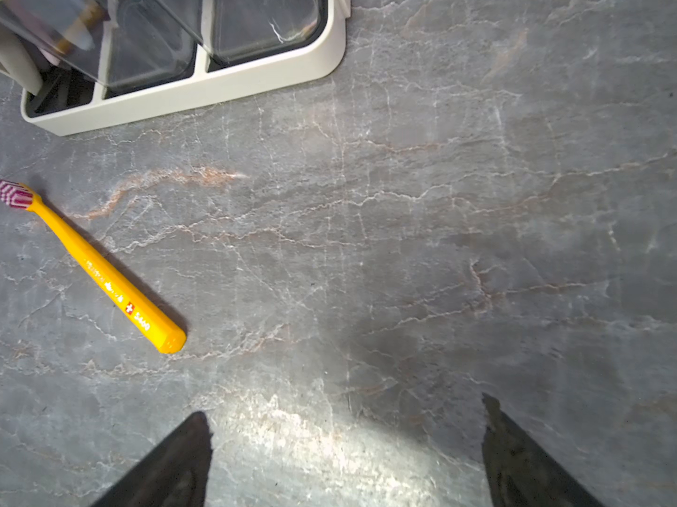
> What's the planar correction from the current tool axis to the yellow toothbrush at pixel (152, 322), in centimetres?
10.5 centimeters to the left; 2.0 centimeters down
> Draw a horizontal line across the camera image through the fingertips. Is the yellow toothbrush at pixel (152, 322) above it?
yes
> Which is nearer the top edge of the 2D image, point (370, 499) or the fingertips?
the fingertips
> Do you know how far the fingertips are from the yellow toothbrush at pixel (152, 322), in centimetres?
~13.1 centimeters
